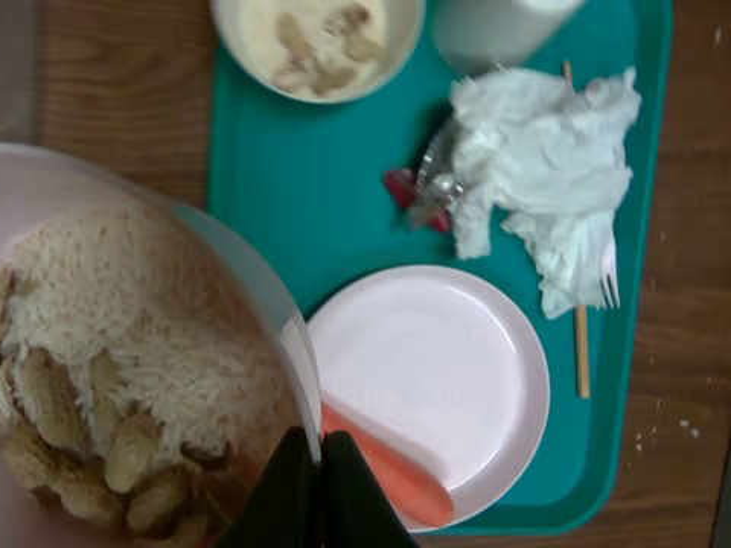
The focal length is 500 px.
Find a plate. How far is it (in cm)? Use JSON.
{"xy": [427, 343], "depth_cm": 34.8}
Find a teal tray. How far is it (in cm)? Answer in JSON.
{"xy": [302, 159], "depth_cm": 33.2}
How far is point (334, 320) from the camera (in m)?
0.331
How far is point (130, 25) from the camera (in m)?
0.316
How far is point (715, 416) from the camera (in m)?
0.382
